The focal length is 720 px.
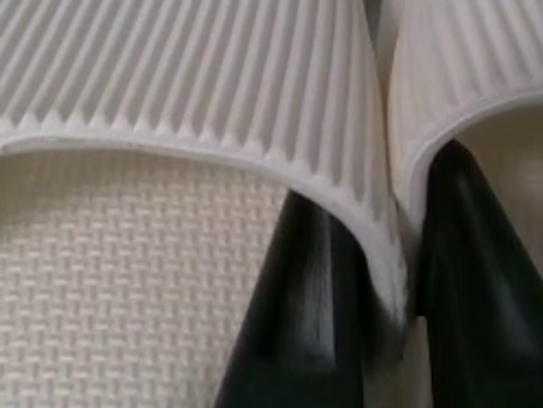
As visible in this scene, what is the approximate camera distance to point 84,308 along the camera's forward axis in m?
0.120

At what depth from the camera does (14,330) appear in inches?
4.74

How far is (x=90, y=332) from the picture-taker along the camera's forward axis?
11.9 centimetres

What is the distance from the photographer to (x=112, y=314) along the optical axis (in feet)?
0.392
